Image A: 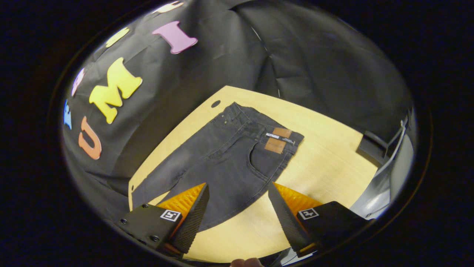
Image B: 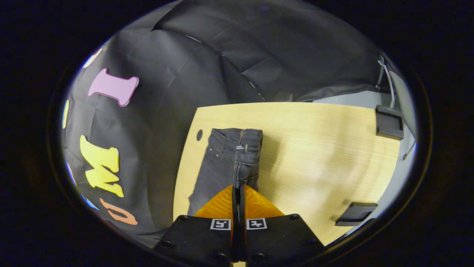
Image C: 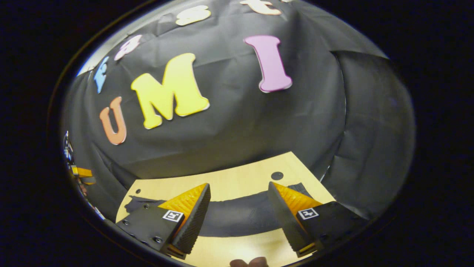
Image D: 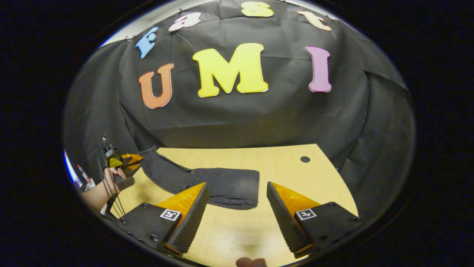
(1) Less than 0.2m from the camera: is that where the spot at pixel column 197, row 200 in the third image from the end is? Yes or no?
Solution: No.
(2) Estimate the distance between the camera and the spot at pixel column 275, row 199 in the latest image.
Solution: Roughly 0.105m.
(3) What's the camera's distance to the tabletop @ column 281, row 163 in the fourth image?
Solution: Its depth is about 0.544m.
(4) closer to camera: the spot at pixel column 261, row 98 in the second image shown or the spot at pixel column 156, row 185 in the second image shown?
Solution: Looks like the spot at pixel column 156, row 185 in the second image shown.
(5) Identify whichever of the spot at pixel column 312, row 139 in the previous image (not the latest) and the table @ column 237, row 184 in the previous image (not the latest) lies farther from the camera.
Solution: That would be the spot at pixel column 312, row 139 in the previous image (not the latest).
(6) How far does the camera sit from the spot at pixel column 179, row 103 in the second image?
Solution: Its depth is about 0.531m.
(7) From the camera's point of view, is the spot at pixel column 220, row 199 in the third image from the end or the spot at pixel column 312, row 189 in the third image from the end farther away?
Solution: Looks like the spot at pixel column 312, row 189 in the third image from the end.
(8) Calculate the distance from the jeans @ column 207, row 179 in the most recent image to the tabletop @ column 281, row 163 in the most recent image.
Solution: Around 0.358m, point to point.
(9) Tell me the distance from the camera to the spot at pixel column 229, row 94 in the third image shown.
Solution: It's 0.473m away.
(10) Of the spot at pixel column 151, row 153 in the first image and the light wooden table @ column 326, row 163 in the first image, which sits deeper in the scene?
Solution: My answer is the spot at pixel column 151, row 153 in the first image.
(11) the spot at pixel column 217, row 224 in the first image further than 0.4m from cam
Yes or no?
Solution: No.
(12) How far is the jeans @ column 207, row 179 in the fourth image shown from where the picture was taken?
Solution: 0.460m.
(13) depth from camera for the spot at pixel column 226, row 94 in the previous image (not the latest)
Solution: 0.475m or so.
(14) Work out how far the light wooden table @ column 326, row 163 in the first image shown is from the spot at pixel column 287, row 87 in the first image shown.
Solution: Approximately 0.835m.
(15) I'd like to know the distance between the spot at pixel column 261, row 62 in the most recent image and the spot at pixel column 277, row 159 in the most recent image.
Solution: I get 0.559m.
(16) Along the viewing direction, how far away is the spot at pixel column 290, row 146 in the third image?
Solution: 0.598m or so.
